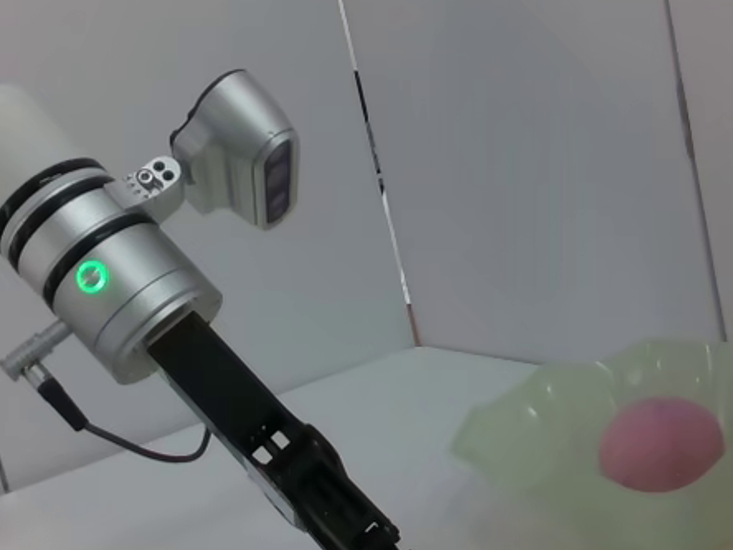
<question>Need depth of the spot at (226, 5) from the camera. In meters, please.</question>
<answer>0.899 m or so.</answer>
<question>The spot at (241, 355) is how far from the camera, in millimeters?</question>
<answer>Looks like 932 mm.</answer>
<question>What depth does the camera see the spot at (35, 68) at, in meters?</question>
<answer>Roughly 0.833 m.</answer>
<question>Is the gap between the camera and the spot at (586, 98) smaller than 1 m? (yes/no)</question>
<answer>Yes.</answer>
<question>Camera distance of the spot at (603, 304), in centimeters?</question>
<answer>It's roughly 74.6 cm from the lens.</answer>
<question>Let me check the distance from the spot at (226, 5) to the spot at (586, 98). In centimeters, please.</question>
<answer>36.2 cm</answer>
